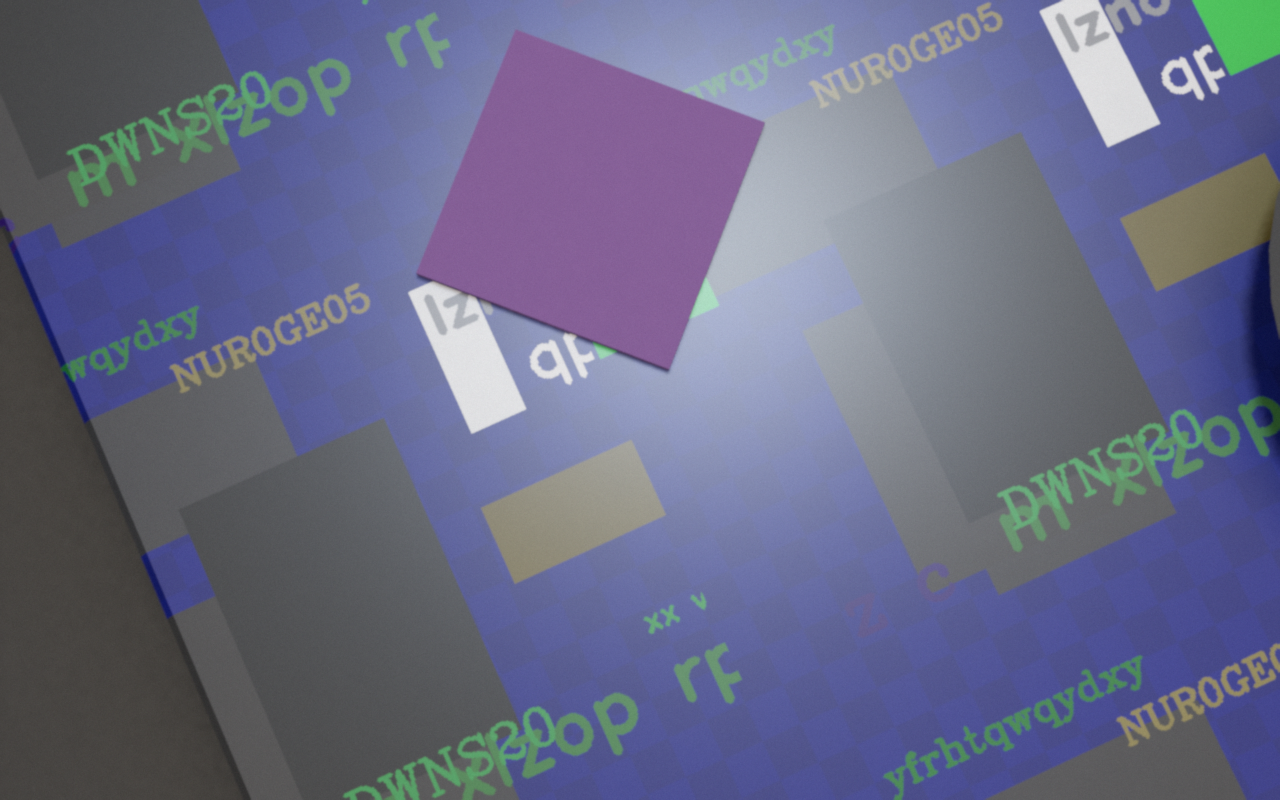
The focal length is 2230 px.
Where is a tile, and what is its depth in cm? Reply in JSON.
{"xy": [591, 199], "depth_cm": 53.4}
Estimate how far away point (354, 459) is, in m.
0.527
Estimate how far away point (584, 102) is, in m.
0.537
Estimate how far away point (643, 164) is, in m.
0.535
